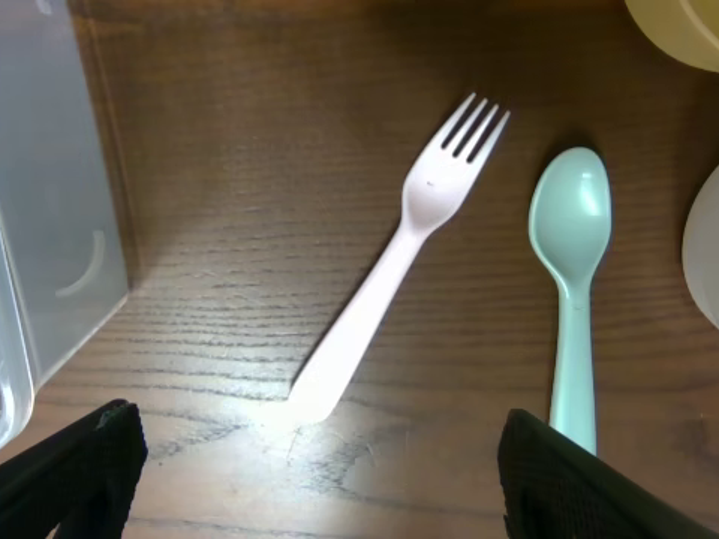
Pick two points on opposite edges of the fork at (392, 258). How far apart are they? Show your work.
Real size ≈ 16.6 cm
Opposite edges: (296, 419), (486, 102)
Size in pixels = √((486 − 296)² + (419 − 102)²) = 370 px
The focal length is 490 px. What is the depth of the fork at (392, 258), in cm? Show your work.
Depth = focal length × real size ÷ size in pixels = 490 × 16.6 ÷ 370 = 22.0 cm
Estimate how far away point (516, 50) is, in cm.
19.2
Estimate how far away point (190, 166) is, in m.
0.210
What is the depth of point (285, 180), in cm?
20.9
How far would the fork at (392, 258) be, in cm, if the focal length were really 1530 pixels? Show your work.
Depth = focal length × real size ÷ size in pixels = 1530 × 16.6 ÷ 370 = 68.6 cm
